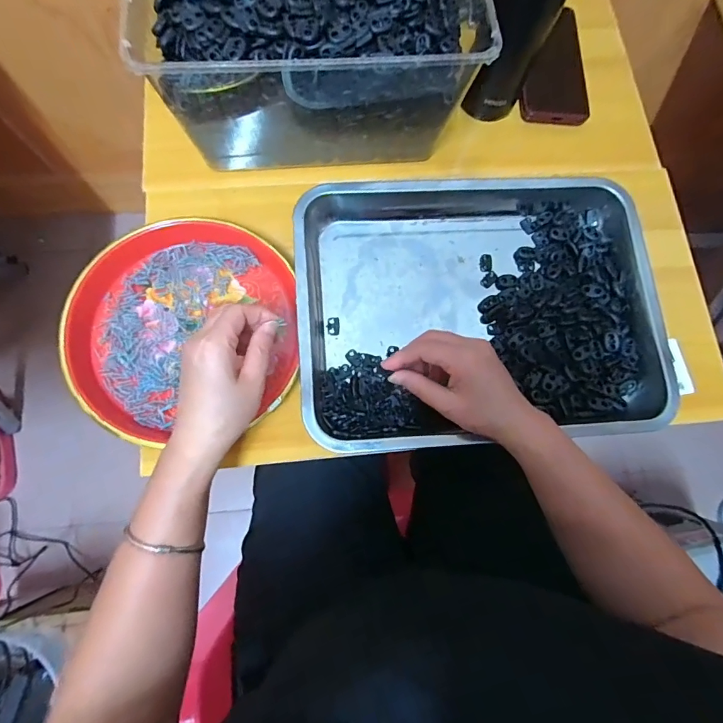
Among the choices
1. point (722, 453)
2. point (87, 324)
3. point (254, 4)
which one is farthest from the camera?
point (722, 453)

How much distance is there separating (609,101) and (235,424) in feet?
2.24

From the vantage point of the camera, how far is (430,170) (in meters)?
0.60

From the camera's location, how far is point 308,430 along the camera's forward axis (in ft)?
1.21

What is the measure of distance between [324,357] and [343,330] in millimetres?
37

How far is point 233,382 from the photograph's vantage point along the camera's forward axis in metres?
0.30

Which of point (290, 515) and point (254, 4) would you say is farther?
point (290, 515)

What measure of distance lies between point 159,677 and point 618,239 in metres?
0.57

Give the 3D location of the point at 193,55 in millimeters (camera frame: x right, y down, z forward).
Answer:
(-150, -273, 372)

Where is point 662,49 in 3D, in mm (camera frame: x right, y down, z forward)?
(571, -592, 791)

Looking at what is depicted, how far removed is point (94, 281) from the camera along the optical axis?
1.343 ft

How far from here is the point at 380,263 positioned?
453mm

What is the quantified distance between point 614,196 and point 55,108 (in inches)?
37.03

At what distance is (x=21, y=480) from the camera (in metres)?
0.88

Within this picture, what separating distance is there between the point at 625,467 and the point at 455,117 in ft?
3.15

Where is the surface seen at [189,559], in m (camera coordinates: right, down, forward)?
(-0.124, 0.143, 0.302)

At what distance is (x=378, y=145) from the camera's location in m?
0.45

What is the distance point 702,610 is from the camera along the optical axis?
0.32 metres

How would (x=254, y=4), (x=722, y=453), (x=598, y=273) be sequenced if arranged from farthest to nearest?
(x=722, y=453) → (x=598, y=273) → (x=254, y=4)

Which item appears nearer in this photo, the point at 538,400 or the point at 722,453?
the point at 538,400

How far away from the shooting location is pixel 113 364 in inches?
15.93

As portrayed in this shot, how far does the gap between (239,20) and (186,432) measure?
1.133 feet

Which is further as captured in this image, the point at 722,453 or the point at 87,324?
the point at 722,453
